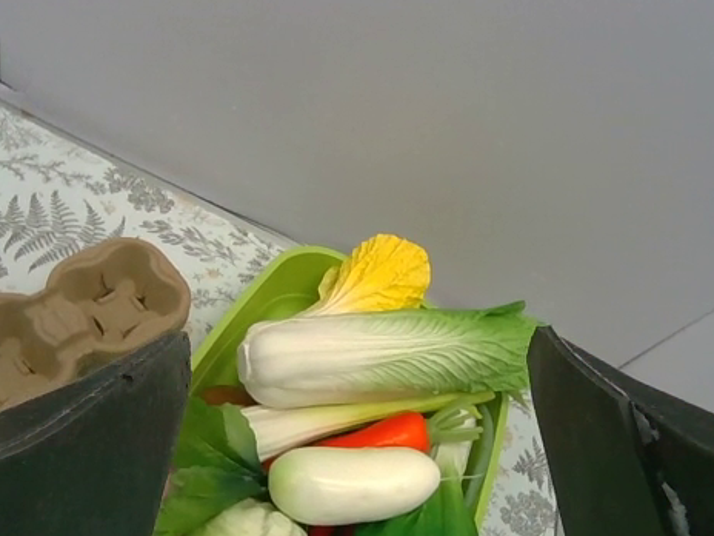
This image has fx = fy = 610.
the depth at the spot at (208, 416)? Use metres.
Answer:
Around 0.433 m.
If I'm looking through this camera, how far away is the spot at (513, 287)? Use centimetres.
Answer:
Around 69.2 cm.
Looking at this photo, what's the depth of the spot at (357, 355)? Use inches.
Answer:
Around 18.9 in.
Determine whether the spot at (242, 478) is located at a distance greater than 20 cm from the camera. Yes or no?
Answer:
Yes.
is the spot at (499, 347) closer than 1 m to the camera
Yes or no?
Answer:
Yes.
